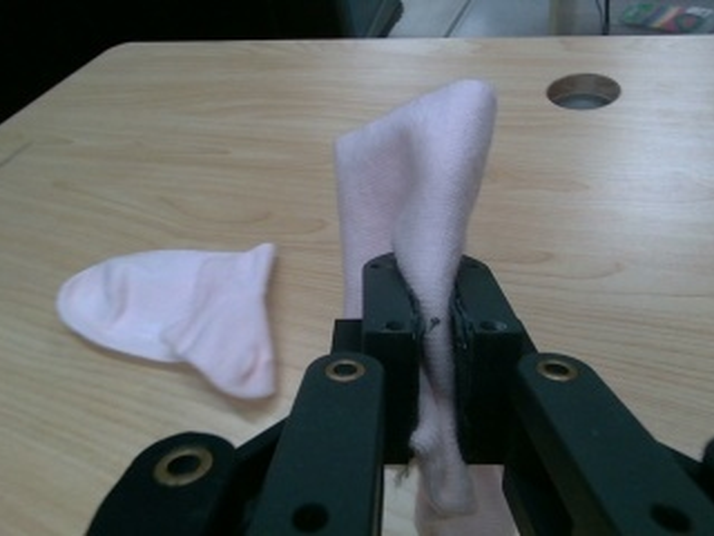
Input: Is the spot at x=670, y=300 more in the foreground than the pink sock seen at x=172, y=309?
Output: yes
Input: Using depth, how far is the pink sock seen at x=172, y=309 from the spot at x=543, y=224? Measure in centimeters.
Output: 21.2 centimeters or so.
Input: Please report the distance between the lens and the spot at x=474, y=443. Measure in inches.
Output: It's roughly 3.0 inches from the lens.
